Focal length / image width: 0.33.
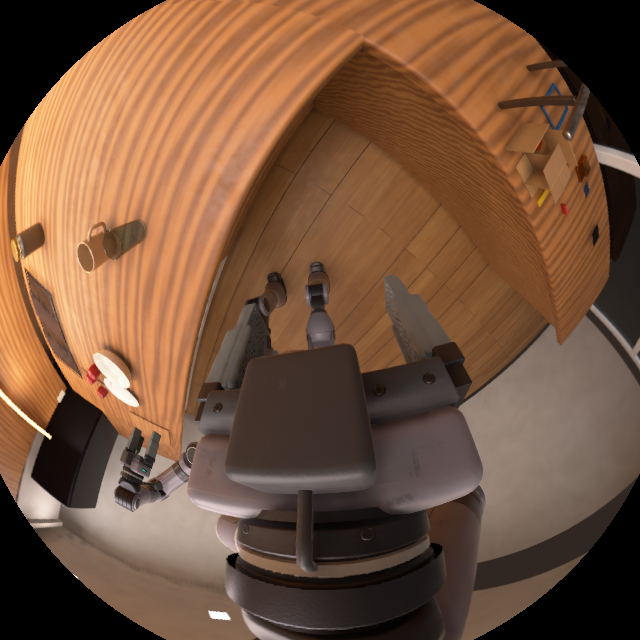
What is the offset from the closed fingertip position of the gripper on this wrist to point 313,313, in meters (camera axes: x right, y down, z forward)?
(-0.029, -0.017, 0.762)

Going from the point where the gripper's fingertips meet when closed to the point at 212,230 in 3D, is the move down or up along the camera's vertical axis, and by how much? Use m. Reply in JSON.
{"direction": "up", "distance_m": 0.174}

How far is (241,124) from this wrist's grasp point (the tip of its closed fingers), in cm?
38.1

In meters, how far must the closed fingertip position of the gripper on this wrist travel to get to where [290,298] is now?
1.40

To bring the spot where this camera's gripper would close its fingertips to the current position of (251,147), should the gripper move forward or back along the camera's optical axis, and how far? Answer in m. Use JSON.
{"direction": "forward", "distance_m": 0.126}

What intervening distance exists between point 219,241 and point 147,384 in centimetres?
81.2

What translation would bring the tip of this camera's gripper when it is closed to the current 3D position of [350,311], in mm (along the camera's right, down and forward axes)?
(231, -53, 1458)

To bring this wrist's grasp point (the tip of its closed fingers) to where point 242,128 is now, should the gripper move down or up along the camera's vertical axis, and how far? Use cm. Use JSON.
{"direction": "up", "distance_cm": 33.4}

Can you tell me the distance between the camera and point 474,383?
242.8 centimetres

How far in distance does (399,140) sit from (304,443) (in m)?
1.05

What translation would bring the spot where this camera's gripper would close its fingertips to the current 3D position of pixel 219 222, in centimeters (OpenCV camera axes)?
(-20.4, -18.6, 21.0)

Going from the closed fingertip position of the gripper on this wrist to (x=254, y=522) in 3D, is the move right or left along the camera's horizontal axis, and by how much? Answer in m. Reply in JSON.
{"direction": "left", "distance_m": 0.019}

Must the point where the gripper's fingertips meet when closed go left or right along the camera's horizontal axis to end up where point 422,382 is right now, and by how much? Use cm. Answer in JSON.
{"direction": "right", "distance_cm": 3.3}

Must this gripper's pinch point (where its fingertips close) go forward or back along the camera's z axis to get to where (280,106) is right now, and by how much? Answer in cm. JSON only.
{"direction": "forward", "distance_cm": 7.9}

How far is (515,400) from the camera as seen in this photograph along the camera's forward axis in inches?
78.02

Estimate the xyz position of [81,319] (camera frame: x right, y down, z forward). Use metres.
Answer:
(-1.002, -0.002, 0.491)

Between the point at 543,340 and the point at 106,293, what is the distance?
13.783ft

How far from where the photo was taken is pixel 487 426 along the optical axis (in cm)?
220.3

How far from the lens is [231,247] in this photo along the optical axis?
4.178 ft

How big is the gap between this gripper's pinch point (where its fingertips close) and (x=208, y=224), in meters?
0.36
